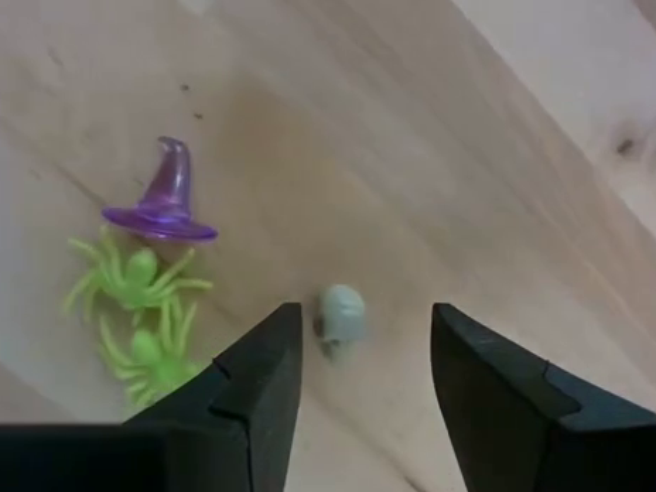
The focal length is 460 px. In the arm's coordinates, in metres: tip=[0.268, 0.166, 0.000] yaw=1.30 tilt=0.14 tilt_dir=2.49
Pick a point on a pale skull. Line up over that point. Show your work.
Pale skull: pixel (341, 317)
Spot straight below the gripper: (373, 318)
Error right in the picture ≈ -0.009 m
Error up in the picture ≈ 0.001 m
Picture right, in the arm's axes = (cos(yaw), sin(yaw)) = (cos(1.30), sin(1.30)) = (0.267, 0.964)
Picture up, in the arm's axes = (-sin(yaw), cos(yaw)) = (-0.964, 0.267)
Move = error right · picture right + error up · picture up = -0.009 · (0.267, 0.964) + 0.001 · (-0.964, 0.267) = (-0.003, -0.008) m
New position = tip + move = (0.268, 0.166) + (-0.003, -0.008) = (0.265, 0.158) m
Distance to move = √((-0.003)² + (-0.008)²) = 0.009 m
Lined up before moving (within 0.02 m)? 0.009 < 0.02, so yes
